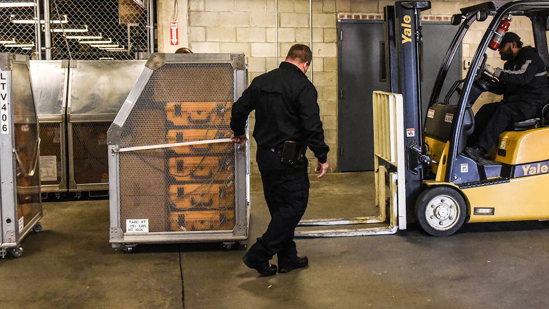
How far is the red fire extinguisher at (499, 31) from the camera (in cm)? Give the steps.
Edge pixels: (510, 15), (491, 49)
Real size ≈ 38.9 cm
Apparent size = sqrt((510 - 491)^2 + (49 - 15)^2) = 39 px
Focal length ≈ 500 px
Distance from the camera = focal length * real size / apparent size = 500 * 38.9 / 39 = 498.7 cm
